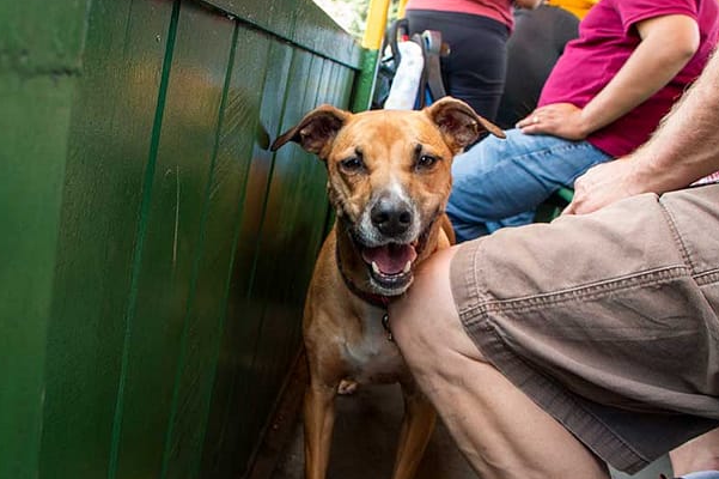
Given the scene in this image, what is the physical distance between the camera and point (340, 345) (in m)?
1.77

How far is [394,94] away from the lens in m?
2.83

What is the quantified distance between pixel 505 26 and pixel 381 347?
2.08 metres

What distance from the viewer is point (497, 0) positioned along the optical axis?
305cm

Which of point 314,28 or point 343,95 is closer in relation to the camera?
point 314,28

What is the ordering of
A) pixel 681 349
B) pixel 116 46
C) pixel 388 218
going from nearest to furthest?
1. pixel 116 46
2. pixel 681 349
3. pixel 388 218

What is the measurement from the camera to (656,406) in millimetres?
1065

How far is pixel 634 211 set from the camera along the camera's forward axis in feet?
3.66

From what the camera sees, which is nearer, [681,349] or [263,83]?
[681,349]

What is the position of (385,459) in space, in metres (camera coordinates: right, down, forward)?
(0.09, 0.80, 2.30)

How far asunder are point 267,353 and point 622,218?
4.10 feet

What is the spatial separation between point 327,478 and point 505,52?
87.9 inches

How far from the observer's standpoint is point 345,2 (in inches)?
104

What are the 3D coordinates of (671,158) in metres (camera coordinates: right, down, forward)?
(0.60, -0.15, 1.21)

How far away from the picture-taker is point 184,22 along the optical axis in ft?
2.52

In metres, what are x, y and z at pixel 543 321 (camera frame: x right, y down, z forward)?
(0.31, 0.14, 1.07)

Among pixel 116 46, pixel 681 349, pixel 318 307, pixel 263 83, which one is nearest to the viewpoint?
pixel 116 46

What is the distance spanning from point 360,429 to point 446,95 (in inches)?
64.5

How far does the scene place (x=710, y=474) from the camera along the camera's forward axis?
1.45 meters

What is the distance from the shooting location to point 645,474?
243 centimetres

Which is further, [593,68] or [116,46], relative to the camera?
[593,68]

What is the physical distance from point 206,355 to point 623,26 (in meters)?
1.89

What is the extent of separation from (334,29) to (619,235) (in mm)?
1307
